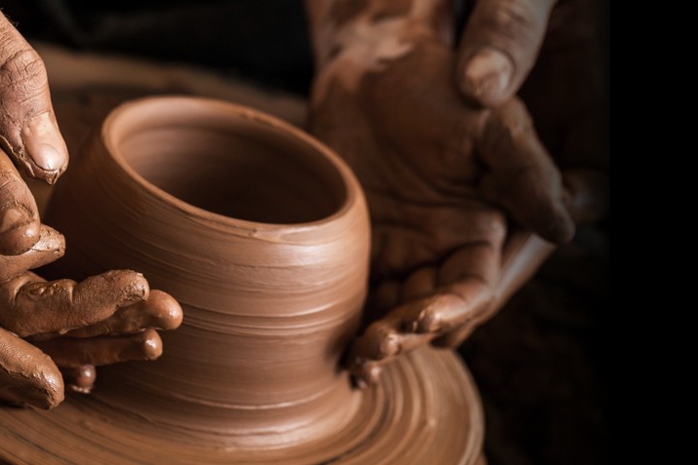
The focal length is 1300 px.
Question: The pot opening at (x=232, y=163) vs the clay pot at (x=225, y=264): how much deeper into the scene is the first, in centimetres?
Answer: About 9.5 centimetres.

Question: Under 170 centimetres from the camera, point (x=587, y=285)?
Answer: Yes.

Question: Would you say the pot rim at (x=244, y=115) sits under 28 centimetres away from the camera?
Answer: No.

